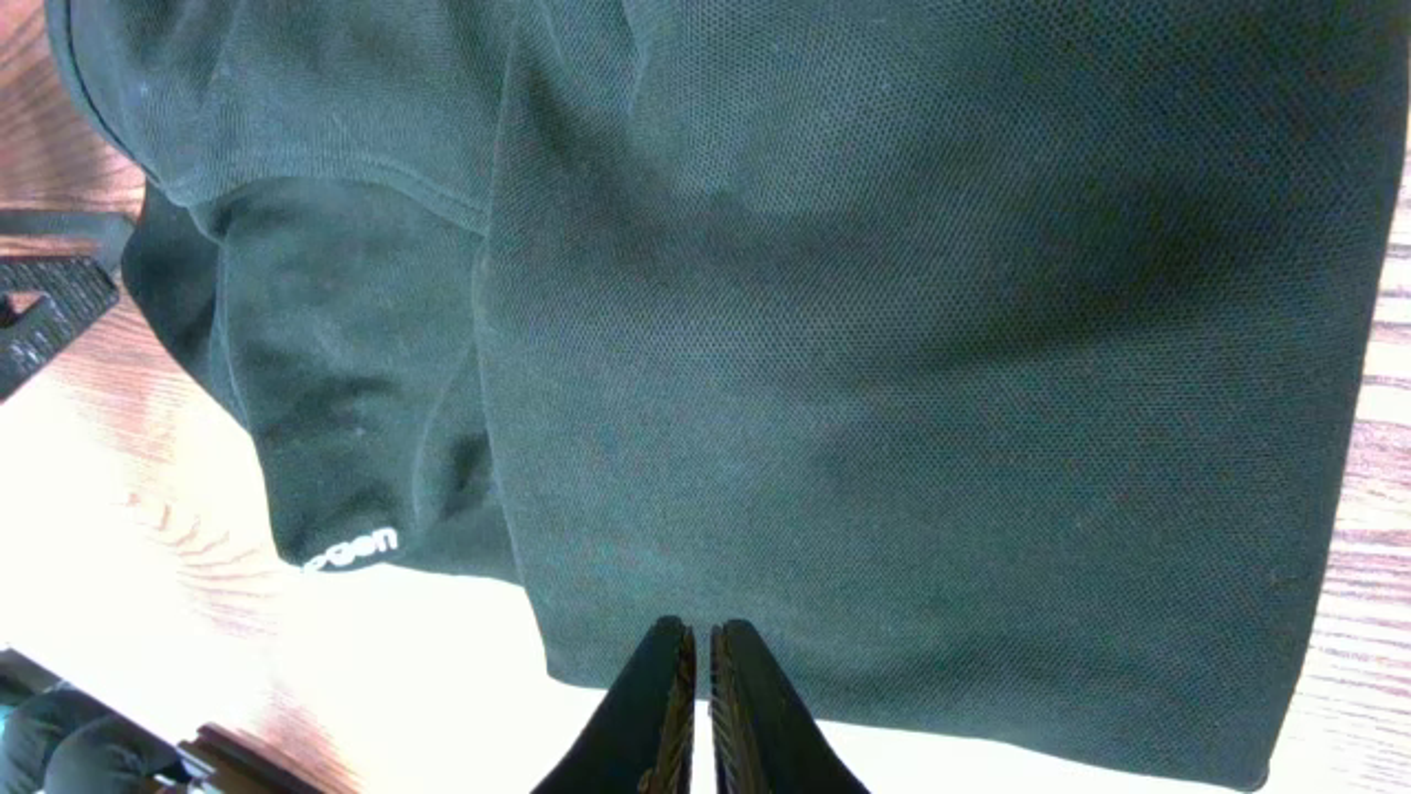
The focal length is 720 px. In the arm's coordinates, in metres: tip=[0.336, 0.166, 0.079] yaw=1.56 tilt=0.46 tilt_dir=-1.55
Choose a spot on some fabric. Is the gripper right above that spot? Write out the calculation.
Fabric: pixel (810, 318)
Spot straight below the gripper: (834, 453)
Offset right in the picture ≈ -0.007 m
Offset up in the picture ≈ 0.027 m
Picture right, in the arm's axes = (cos(yaw), sin(yaw)) = (cos(1.56), sin(1.56)) = (0.011, 1.000)
Picture up, in the arm's axes = (-sin(yaw), cos(yaw)) = (-1.000, 0.011)
Move = offset right × picture right + offset up × picture up = -0.007 × (0.011, 1.000) + 0.027 × (-1.000, 0.011) = (-0.027, -0.007) m
New position = tip + move = (0.336, 0.166) + (-0.027, -0.007) = (0.309, 0.159) m
Distance to move = √((-0.027)² + (-0.007)²) = 0.028 m
Lined up (within 0.02 m)? 0.028 ≥ 0.02, so no
